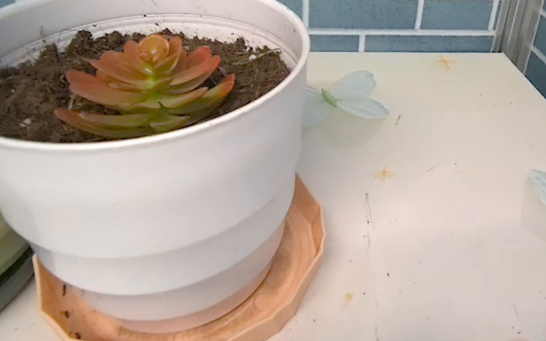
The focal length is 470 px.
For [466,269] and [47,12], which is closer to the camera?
[47,12]

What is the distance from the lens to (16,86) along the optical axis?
218 mm

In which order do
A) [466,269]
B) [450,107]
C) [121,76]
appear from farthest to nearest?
[450,107], [466,269], [121,76]

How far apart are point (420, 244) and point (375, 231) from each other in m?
0.028

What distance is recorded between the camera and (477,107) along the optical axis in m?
0.390

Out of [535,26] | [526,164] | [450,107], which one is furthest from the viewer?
[535,26]

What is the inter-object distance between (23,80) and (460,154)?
0.272 meters

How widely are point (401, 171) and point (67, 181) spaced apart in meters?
0.226

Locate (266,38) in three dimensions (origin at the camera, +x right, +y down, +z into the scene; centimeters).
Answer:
(-0.1, -6.3, 24.4)

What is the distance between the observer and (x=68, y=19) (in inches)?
9.55

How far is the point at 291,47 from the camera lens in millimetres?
225

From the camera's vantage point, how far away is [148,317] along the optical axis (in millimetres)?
222

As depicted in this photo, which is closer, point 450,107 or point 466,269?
point 466,269

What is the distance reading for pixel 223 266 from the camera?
207 mm

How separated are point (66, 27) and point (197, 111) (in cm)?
8.3

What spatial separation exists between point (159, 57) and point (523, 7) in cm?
42.3

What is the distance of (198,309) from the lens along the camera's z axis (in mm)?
223

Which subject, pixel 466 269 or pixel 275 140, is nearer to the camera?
pixel 275 140

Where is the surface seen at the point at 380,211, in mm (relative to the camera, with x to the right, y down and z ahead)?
(71, 25, 299)

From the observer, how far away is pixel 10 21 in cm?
22.6

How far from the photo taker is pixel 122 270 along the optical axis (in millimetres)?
192

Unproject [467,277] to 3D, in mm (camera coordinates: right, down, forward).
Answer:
(112, 58, 256)

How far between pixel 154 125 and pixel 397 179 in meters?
0.183
